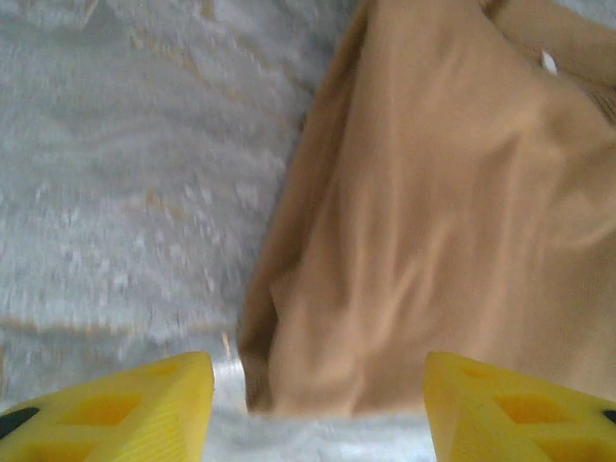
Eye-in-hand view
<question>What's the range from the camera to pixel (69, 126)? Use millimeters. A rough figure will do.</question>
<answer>roughly 123 mm</answer>
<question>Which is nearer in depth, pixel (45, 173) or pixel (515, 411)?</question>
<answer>pixel (515, 411)</answer>
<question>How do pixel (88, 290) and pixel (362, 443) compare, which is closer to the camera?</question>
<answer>pixel (88, 290)</answer>
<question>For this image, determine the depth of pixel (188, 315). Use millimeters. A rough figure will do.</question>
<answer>roughly 148 mm</answer>
